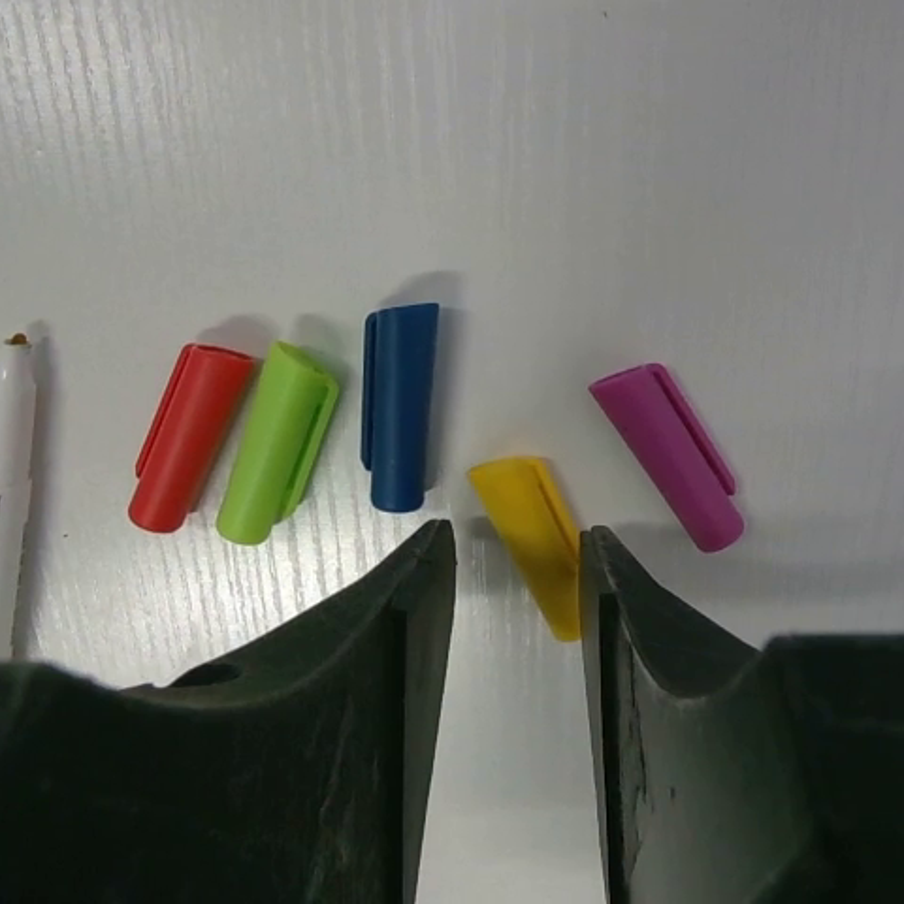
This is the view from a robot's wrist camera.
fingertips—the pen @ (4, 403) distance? 10.9 cm
